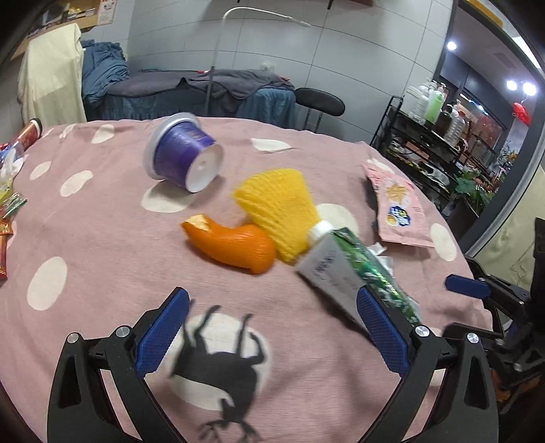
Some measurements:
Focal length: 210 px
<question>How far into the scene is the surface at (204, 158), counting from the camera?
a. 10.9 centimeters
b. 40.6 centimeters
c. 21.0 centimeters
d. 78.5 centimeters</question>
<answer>c. 21.0 centimeters</answer>
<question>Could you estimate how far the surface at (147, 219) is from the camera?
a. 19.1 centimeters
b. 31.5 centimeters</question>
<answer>a. 19.1 centimeters</answer>
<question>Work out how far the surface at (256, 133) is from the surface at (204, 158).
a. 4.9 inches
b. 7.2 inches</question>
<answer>b. 7.2 inches</answer>
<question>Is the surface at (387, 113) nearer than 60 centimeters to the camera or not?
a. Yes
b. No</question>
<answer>b. No</answer>
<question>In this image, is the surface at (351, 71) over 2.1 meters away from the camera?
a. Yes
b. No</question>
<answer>b. No</answer>
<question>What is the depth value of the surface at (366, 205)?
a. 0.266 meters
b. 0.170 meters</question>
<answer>a. 0.266 meters</answer>
